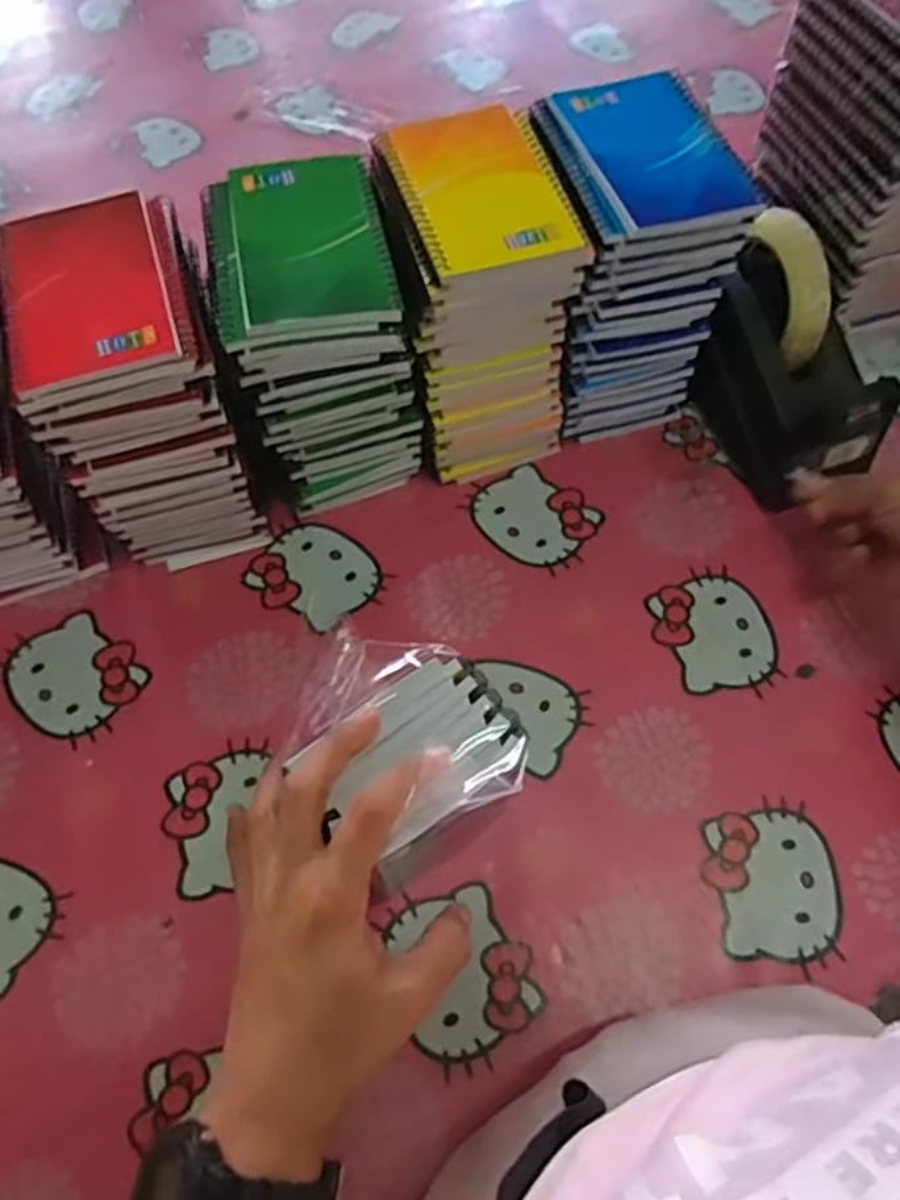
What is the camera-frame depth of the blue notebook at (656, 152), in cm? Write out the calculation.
Edge pixels: (548, 100), (764, 203)
Real size across the view: about 14.0 cm
Size in pixels = sqrt((764 - 548)^2 + (203 - 100)^2) = 239 px
Focal length: about 790 px
Distance = focal length * real size / size in pixels = 790 * 14.0 / 239 = 46.3 cm
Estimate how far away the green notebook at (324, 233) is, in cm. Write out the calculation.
Edge pixels: (314, 157), (339, 323)
Real size across the view: about 9.3 cm
Size in pixels = sqrt((339 - 314)^2 + (323 - 157)^2) = 168 px
Distance = focal length * real size / size in pixels = 790 * 9.3 / 168 = 43.7 cm
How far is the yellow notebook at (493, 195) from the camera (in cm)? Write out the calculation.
Edge pixels: (373, 141), (584, 253)
Real size across the view: about 13.6 cm
Size in pixels = sqrt((584 - 373)^2 + (253 - 141)^2) = 239 px
Distance = focal length * real size / size in pixels = 790 * 13.6 / 239 = 45.0 cm
